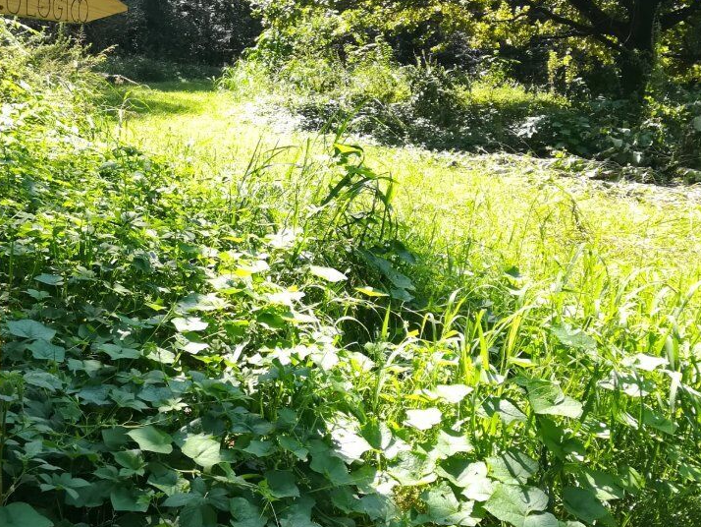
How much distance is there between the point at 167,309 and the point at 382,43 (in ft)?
34.7

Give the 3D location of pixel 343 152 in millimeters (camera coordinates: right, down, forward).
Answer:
(-44, -587, 3790)

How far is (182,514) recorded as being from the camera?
1.86 meters

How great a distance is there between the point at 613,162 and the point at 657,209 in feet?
10.9

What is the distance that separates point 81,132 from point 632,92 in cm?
785

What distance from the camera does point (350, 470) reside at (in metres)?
2.21

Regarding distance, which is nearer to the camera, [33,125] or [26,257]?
[26,257]

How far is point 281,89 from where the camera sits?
39.3 ft

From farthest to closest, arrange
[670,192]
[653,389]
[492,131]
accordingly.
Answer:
[492,131]
[670,192]
[653,389]

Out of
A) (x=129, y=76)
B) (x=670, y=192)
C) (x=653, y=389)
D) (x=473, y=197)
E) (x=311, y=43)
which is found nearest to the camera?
(x=653, y=389)

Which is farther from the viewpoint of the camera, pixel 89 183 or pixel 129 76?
pixel 129 76

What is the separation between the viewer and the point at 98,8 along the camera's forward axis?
1.79m

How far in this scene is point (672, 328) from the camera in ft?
8.90

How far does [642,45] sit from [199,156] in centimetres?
824

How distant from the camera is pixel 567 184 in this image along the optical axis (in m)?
6.35

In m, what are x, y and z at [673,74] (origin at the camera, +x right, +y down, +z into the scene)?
(5.70, -3.40, 13.35)

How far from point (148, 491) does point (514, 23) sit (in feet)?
42.7

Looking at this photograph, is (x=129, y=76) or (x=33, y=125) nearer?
(x=33, y=125)

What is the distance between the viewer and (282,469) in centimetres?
212

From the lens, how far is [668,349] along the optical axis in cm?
269

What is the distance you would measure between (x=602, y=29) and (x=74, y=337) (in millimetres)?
11370

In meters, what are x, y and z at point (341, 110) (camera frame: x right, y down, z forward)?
(-0.14, -2.10, 9.78)

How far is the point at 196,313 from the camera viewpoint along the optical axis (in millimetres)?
2763
